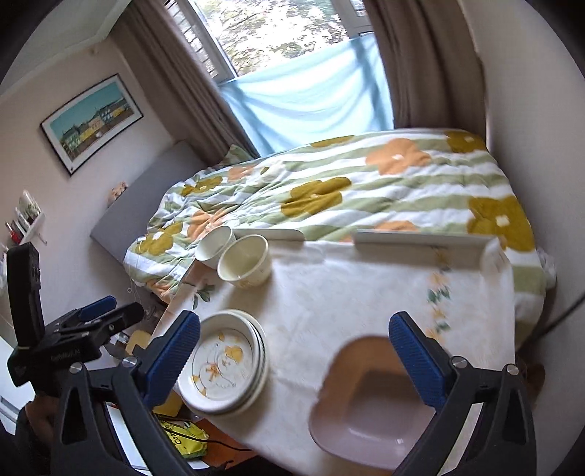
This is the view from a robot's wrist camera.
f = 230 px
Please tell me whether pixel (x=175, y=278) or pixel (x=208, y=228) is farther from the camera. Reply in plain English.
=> Pixel (x=208, y=228), it's more distant.
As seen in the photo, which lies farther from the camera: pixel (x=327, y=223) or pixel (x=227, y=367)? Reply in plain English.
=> The more distant is pixel (x=327, y=223).
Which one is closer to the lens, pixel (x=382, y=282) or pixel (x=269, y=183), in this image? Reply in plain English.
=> Pixel (x=382, y=282), I think.
